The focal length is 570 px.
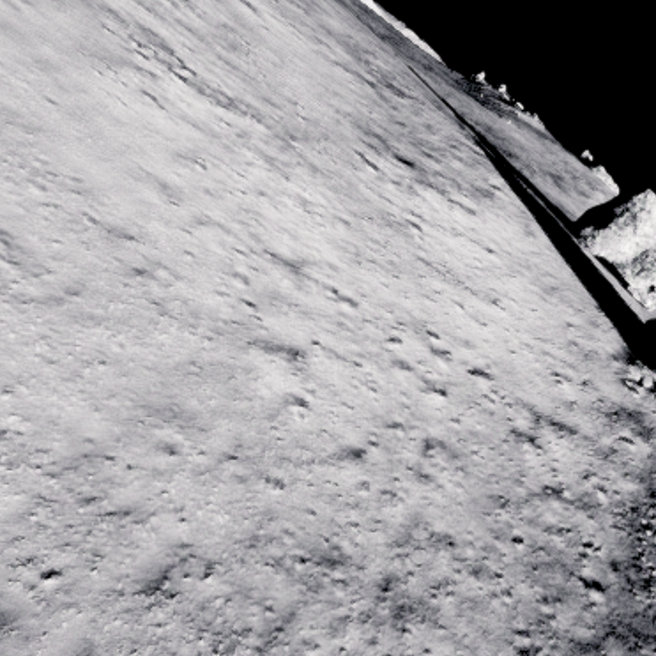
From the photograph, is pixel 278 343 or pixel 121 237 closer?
pixel 121 237

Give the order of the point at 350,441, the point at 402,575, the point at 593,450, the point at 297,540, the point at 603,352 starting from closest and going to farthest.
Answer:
1. the point at 297,540
2. the point at 402,575
3. the point at 350,441
4. the point at 593,450
5. the point at 603,352

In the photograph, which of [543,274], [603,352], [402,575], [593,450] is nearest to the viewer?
[402,575]

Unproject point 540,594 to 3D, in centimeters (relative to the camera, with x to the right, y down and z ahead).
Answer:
(549, 675, 1461)

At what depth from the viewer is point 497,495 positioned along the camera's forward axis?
16.1m

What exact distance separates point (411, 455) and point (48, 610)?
8.73 meters

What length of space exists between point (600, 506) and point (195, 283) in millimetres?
14941

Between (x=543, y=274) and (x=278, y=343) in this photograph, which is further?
(x=543, y=274)

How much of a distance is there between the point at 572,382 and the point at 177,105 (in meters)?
18.3

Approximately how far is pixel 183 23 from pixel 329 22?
16566mm

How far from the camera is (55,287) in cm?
1095

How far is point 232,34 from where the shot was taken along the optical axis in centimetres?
2165

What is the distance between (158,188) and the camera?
14.2 metres

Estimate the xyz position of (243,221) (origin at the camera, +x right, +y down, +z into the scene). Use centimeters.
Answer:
(-222, -296, 1580)

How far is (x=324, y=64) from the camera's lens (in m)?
26.9

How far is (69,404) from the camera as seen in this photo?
10.0 meters

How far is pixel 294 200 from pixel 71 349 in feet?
30.8

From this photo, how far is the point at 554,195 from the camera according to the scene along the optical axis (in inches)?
2205

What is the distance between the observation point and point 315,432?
43.7 feet

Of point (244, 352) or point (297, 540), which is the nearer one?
point (297, 540)

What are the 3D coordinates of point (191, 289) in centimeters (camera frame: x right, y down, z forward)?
(-292, -95, 1326)

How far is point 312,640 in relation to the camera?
10358mm

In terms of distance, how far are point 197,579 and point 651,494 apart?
18320mm
